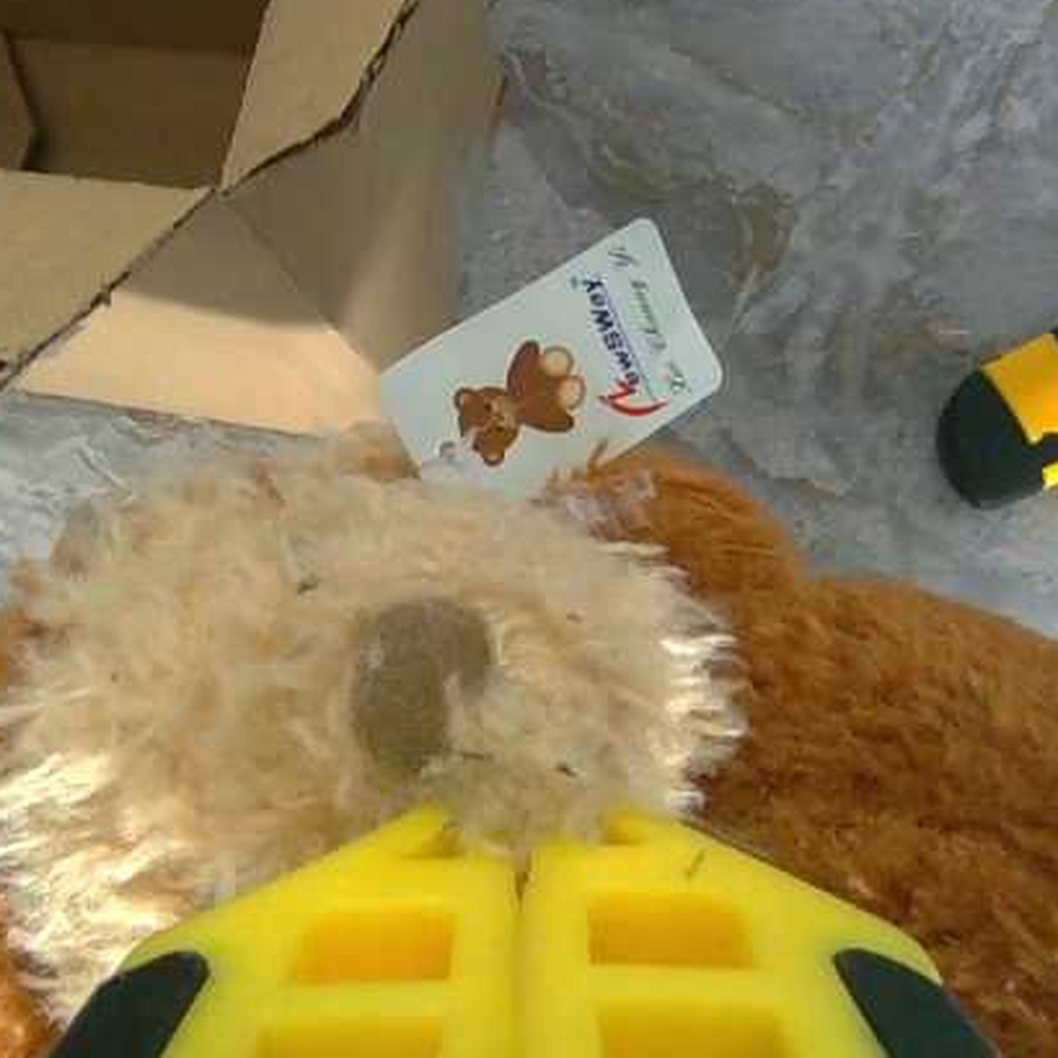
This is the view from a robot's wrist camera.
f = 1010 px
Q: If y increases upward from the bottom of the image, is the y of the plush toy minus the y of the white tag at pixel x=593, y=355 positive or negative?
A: Negative.
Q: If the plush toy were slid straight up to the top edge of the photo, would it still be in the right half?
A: No.
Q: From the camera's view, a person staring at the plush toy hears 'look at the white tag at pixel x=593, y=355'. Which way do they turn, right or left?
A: Right.
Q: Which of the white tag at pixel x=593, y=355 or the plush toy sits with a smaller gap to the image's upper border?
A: The white tag.
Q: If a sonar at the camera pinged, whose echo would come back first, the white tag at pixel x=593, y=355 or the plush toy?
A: The plush toy.
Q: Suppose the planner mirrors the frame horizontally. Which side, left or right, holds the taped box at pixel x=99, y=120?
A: Right.
